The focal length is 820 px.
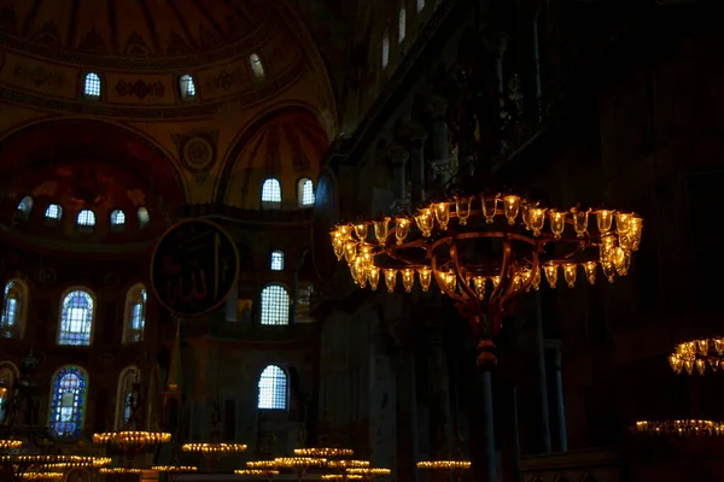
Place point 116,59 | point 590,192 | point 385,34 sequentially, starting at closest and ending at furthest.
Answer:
point 590,192
point 385,34
point 116,59

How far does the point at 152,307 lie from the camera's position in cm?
2678

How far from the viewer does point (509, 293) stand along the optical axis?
7566mm

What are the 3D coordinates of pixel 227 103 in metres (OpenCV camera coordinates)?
(-4.20, -4.31, 25.47)

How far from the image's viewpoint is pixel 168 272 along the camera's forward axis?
71.1 ft

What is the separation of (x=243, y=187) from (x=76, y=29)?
22.8ft

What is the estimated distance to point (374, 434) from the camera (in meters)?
17.4

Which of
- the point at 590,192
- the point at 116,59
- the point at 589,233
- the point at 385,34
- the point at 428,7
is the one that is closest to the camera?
the point at 589,233

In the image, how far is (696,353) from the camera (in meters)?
7.17

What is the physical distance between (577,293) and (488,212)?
3.52 m

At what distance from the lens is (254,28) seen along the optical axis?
24094 mm

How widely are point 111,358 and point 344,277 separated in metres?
11.6

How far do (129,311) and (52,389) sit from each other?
3550 millimetres

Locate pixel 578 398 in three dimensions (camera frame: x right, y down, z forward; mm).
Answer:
(2526, 1837, 9516)

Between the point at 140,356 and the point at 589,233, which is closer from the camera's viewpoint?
the point at 589,233

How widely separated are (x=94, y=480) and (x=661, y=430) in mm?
20312

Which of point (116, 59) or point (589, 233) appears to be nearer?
point (589, 233)

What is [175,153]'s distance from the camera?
25844mm

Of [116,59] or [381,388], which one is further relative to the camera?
[116,59]

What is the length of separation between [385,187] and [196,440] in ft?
31.8

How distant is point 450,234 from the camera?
7602 mm

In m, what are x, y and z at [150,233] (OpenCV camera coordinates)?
(-7.19, -0.27, 27.70)

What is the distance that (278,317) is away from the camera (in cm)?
2633
